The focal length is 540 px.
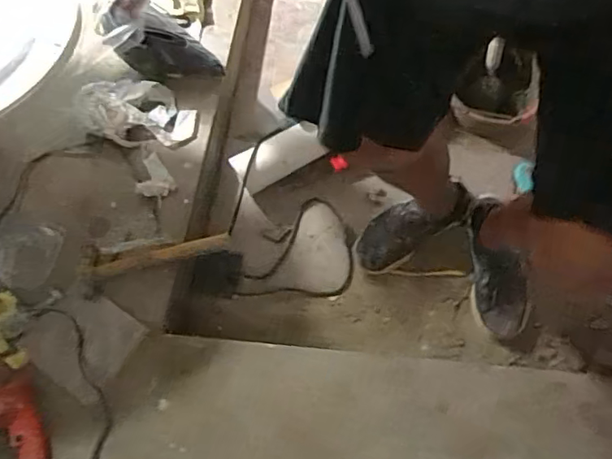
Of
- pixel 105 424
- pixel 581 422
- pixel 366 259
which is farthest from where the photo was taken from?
pixel 366 259

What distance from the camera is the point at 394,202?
1155 millimetres

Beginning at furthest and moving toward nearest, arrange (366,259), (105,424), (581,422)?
(366,259), (105,424), (581,422)

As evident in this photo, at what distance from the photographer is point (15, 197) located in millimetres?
1228

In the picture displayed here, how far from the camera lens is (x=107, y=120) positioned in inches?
48.25

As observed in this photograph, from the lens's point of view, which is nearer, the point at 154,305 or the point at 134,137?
the point at 154,305

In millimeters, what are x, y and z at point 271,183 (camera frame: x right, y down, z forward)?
(-74, -104, 1218)

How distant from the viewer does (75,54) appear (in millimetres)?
966

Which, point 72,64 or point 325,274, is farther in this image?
point 325,274

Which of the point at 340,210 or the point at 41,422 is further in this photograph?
the point at 340,210

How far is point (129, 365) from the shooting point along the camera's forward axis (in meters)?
1.073

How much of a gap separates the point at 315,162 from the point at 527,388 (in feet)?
2.138

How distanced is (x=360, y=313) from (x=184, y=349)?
0.349 metres

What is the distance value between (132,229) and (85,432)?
38.9 cm

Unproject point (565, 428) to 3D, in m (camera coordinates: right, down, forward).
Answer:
(0.467, 0.358, 0.938)

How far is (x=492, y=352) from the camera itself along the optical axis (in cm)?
103.8

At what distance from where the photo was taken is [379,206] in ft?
3.873

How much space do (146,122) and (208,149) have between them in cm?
14.6

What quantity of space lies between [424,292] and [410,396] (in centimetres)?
21.5

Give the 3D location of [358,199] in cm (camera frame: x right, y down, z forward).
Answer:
(12.1, -6.8, 120.6)

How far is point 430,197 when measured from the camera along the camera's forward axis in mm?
1120

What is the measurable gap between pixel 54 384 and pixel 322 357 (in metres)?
0.501

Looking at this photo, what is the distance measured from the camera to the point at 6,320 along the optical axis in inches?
44.47
